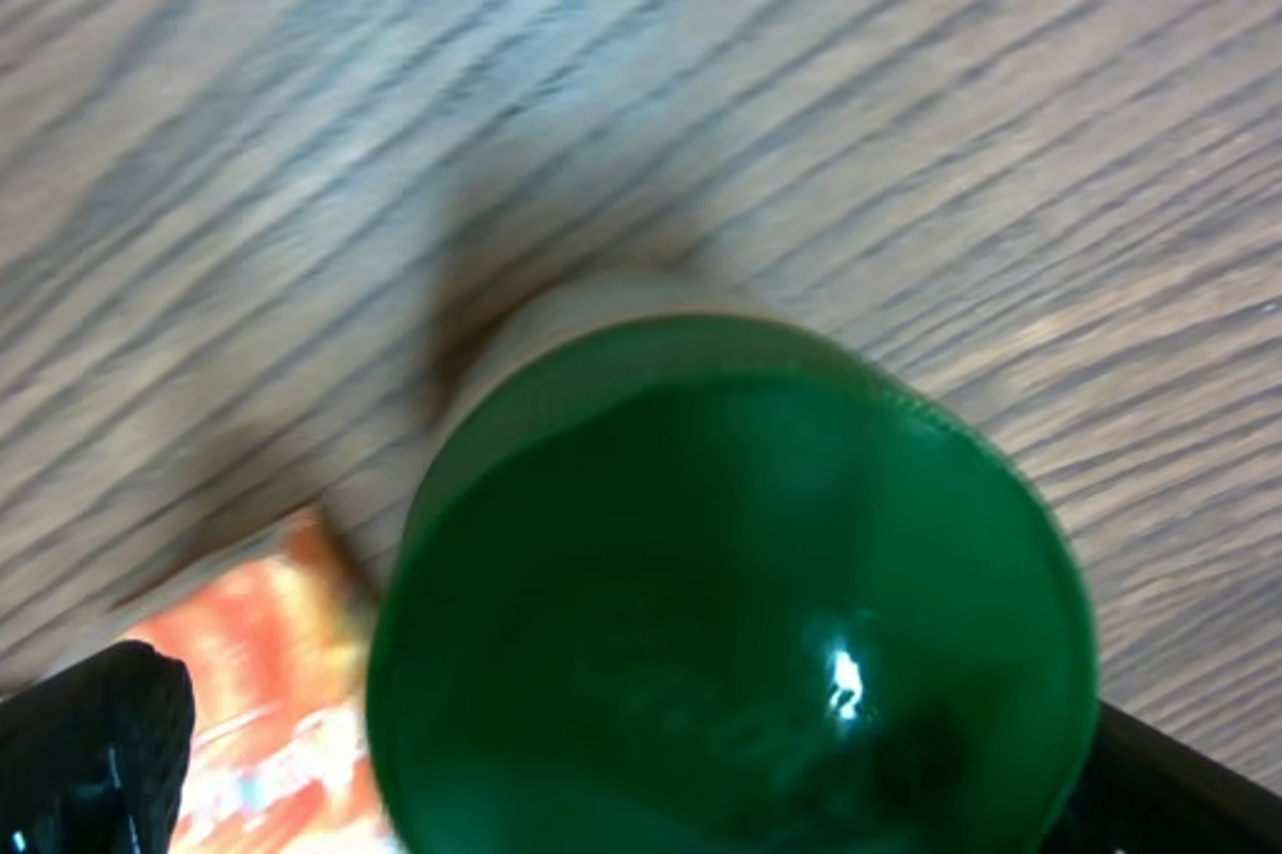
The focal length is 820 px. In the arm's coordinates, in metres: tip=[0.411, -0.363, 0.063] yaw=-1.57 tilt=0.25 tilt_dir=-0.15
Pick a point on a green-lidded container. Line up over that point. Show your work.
Green-lidded container: pixel (738, 640)
Going straight down, the gripper lands at: (548, 514)
Error right in the picture ≈ 0.013 m
Error up in the picture ≈ 0.022 m (measured in the arm's xy plane; from this camera angle, the point appears below the landing spot)
Picture right, in the arm's axes = (cos(yaw), sin(yaw)) = (cos(-1.57), sin(-1.57)) = (0.001, -1.000)
Picture up, in the arm's axes = (-sin(yaw), cos(yaw)) = (1.000, 0.001)
Move = error right × picture right + error up × picture up = 0.013 × (0.001, -1.000) + 0.022 × (1.000, 0.001) = (0.022, -0.013) m
Target = tip + move = (0.411, -0.363) + (0.022, -0.013) = (0.433, -0.376) m
Length of the move = √(0.022² + (-0.013)²) = 0.026 m
Already lined up (within 0.02 m)? 0.026 ≥ 0.02, so no
